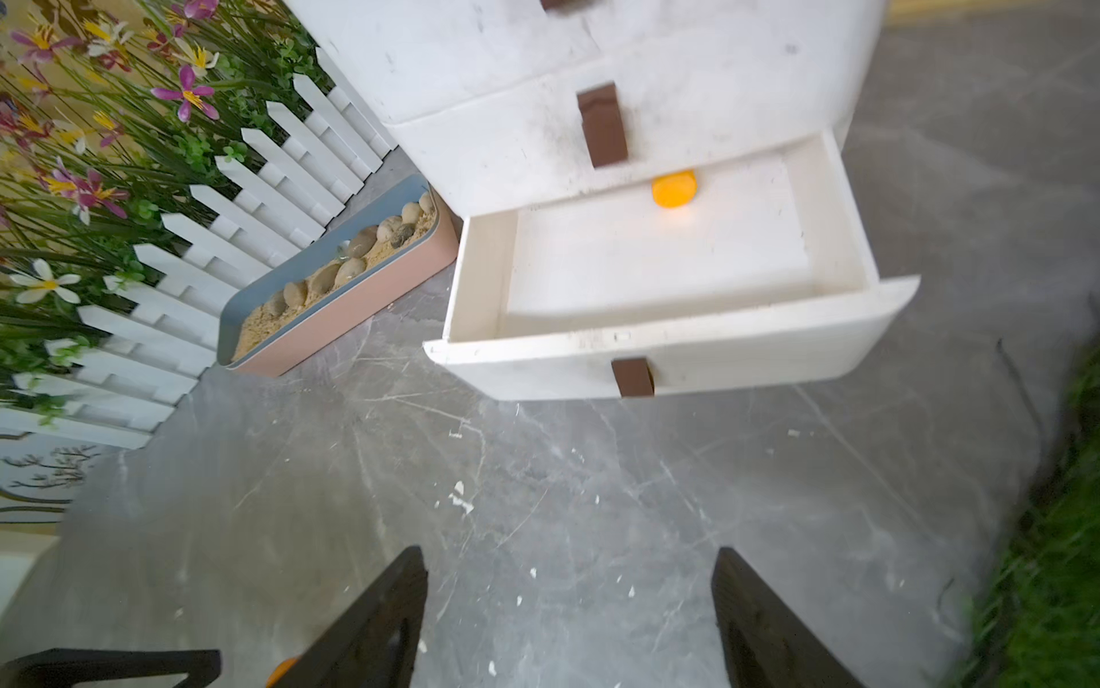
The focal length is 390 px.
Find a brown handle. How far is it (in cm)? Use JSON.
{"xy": [632, 371], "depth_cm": 22.4}
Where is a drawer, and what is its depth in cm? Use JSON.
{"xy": [735, 288], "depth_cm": 27.7}
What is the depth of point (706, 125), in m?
0.202
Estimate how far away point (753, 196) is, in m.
0.298
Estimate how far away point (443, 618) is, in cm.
25.3
